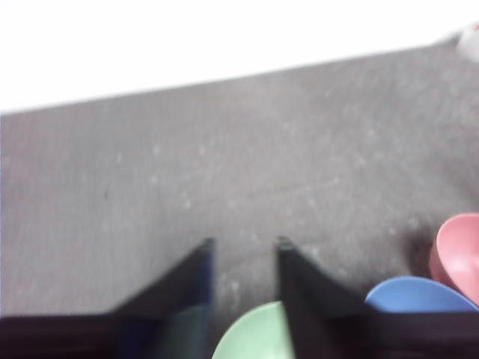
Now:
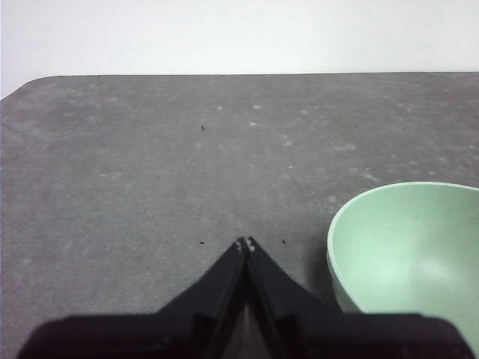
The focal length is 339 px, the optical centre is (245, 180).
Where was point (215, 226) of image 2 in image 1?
hidden
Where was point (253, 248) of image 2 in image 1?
on the gripper
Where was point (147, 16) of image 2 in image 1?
[19, 54]
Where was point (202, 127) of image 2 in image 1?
[105, 194]
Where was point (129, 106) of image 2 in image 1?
[25, 172]
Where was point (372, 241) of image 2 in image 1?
[246, 343]
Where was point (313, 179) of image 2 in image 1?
hidden
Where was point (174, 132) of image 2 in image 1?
[78, 207]
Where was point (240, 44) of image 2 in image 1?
[129, 67]
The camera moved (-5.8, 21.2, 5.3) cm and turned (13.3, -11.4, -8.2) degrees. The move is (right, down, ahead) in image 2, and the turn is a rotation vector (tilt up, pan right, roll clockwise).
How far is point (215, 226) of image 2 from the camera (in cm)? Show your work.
In image 1: hidden, so can't triangulate
Depth by eye ≈ 32.4 cm
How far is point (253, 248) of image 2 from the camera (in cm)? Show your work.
In image 1: it moves with the camera, so can't triangulate
Depth by eye ≈ 12.0 cm
